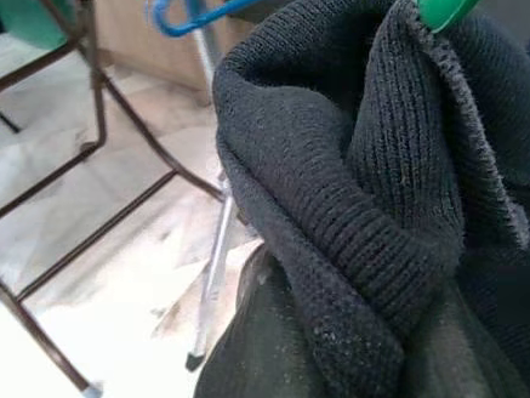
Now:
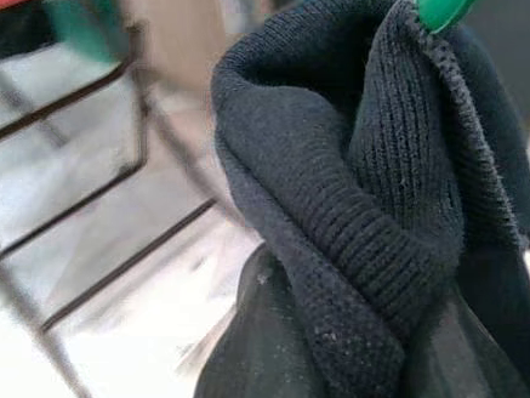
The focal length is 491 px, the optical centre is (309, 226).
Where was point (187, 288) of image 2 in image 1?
[155, 256]
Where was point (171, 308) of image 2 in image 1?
[141, 276]
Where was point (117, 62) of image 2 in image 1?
[66, 38]
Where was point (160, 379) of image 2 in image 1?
[135, 341]
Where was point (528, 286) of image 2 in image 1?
on the gripper
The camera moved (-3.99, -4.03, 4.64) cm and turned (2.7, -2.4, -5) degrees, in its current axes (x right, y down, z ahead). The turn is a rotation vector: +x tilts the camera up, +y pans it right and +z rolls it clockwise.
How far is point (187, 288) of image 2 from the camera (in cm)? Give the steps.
Match in image 1: (155, 256)
Lens distortion: small
With the camera's turn undone = (155, 256) rotated by (-2.7, 2.4, 5) degrees = (174, 266)
Shift in y = 266 - 288 = -22 px
Pixels from centre = 266 - 226 = 40 px
Depth = (focal length * move down - pixels from centre * move ahead) / shift = (491 * (-4.03) - 40 * 4.64) / (-22) = (-1978.73 - 185.6) / (-22) = -2164.33 / (-22) = 98.4 cm
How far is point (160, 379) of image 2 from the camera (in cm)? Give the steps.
Match in image 1: (135, 341)
Lens distortion: small
With the camera's turn undone = (135, 341) rotated by (-2.7, 2.4, 5) degrees = (146, 349)
Shift in y = 349 - 379 = -30 px
Pixels from centre = 349 - 226 = 123 px
Depth = (focal length * move down - pixels from centre * move ahead) / shift = (491 * (-4.03) - 123 * 4.64) / (-30) = (-1978.73 - 570.72) / (-30) = -2549.45 / (-30) = 85.0 cm
